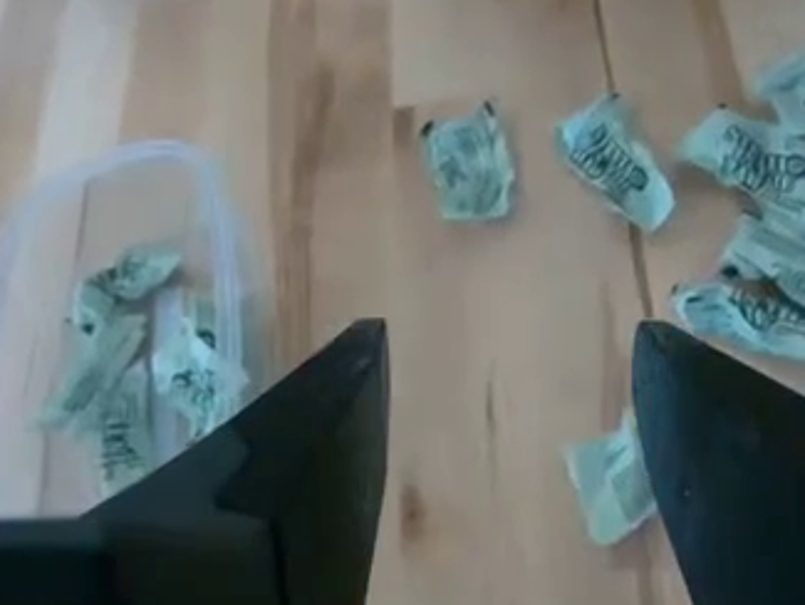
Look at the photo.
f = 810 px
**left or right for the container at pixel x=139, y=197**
Left

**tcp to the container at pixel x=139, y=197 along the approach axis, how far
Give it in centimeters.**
About 22.7 cm

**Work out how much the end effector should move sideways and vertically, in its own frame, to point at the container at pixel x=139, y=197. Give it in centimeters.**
Left: 13.9 cm; down: 5.3 cm

